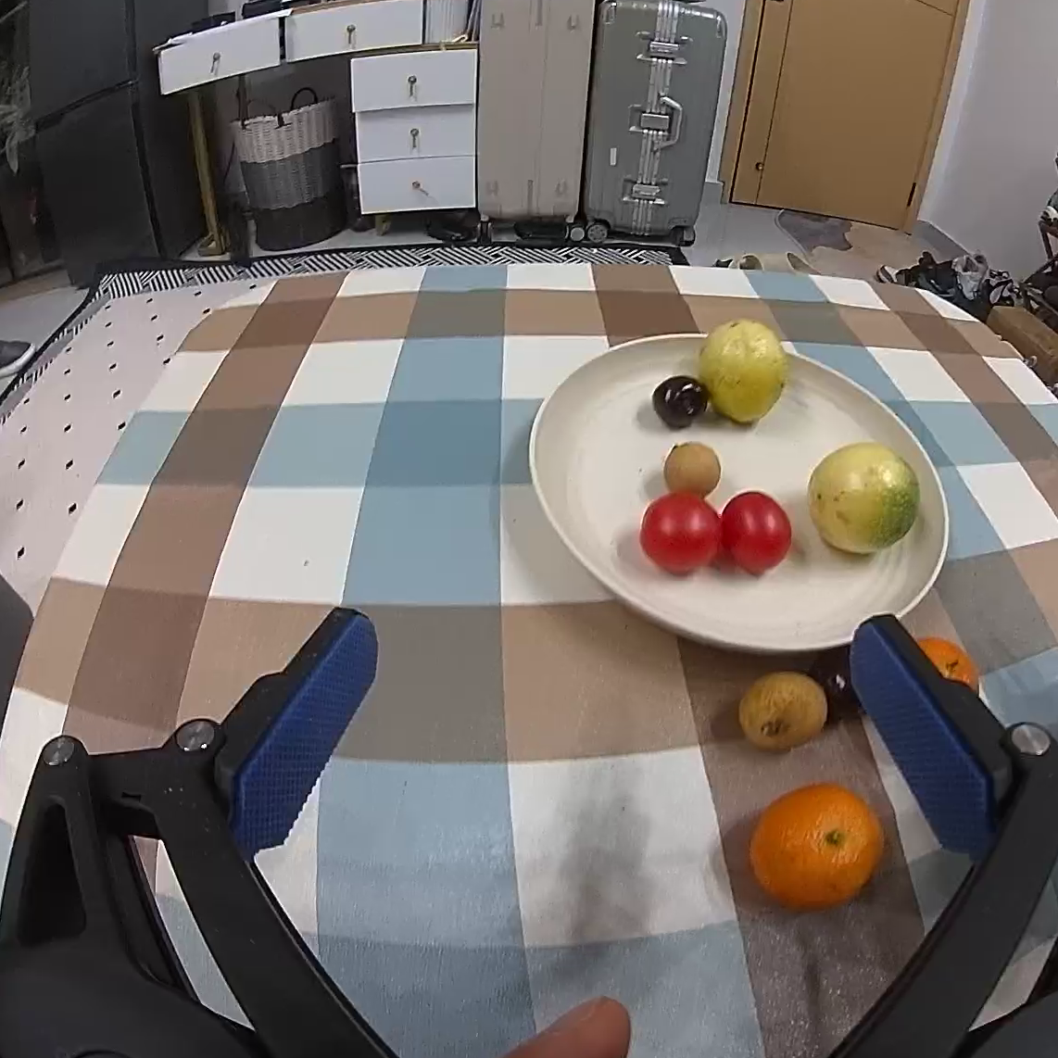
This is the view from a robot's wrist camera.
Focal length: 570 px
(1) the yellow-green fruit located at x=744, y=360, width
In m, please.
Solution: about 0.052 m
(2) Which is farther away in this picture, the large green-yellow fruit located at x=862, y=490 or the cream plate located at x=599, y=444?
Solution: the cream plate
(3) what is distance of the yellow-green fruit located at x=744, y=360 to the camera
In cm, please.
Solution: about 32.5 cm
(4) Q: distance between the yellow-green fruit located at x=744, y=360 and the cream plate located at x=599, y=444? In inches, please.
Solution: about 3.8 in
